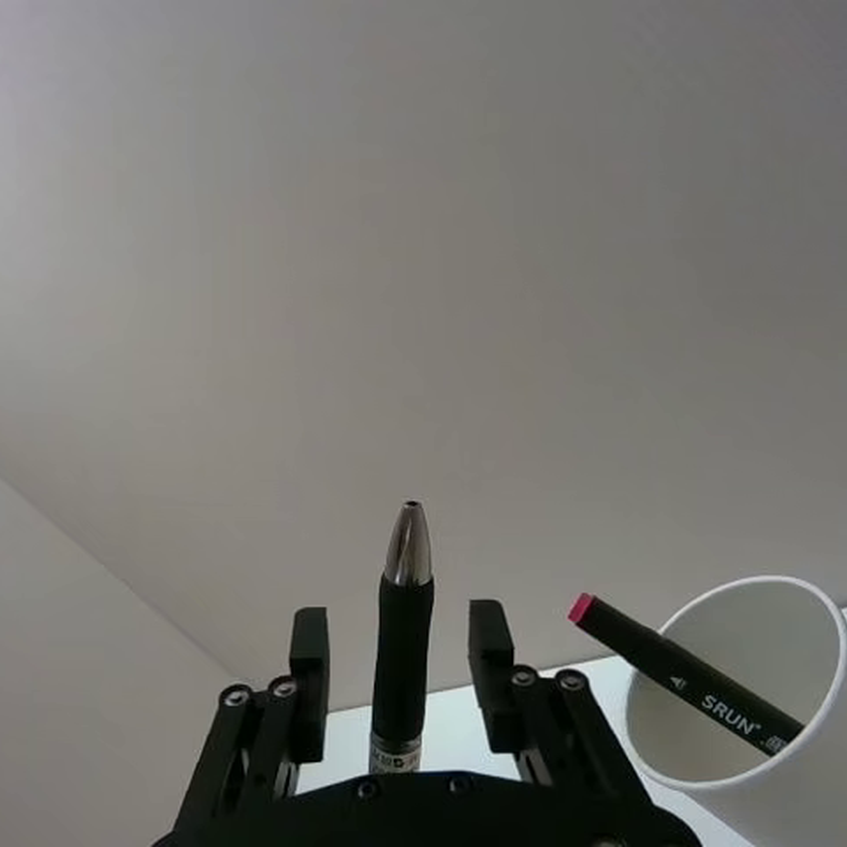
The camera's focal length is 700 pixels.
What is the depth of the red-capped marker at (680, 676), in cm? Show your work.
True span ≈ 1.8 cm
Edge pixels: (670, 693), (696, 654)
Apparent span = √((696 − 670)² + (693 − 654)²) = 47 px
Depth = focal length × true span ÷ apparent span = 700 × 1.8 ÷ 47 = 26.8 cm
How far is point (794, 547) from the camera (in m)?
0.370
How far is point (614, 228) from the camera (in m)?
0.303
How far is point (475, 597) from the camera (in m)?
0.539
